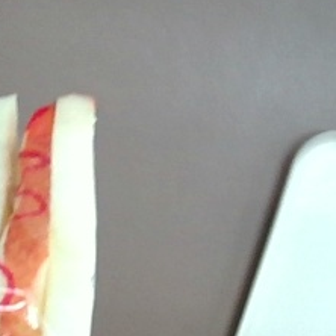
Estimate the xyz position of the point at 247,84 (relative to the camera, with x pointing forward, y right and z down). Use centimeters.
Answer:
(48.6, 6.0, -6.4)

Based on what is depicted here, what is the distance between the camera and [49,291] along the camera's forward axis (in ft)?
0.429

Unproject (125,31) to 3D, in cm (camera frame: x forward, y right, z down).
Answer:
(46.3, -3.5, -10.4)

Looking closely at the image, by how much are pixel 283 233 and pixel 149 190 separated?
0.389ft

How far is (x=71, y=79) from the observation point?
1.508 ft

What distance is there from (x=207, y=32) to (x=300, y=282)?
0.722 ft

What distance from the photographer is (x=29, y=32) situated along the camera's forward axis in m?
0.449

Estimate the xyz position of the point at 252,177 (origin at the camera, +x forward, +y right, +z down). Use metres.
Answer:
(0.497, 0.066, 0.009)

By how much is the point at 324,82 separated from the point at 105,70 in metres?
0.173

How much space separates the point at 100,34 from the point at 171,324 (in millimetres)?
247

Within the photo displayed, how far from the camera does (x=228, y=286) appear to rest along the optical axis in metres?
0.507

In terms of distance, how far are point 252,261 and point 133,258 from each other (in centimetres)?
10.0

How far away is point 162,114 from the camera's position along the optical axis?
1.564 feet

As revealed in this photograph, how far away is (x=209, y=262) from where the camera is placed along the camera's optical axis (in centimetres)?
50.1

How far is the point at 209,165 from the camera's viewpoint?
19.27 inches

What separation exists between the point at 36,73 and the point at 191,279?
21.2cm

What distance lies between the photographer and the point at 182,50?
1.552 ft

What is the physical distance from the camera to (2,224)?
13.9 centimetres
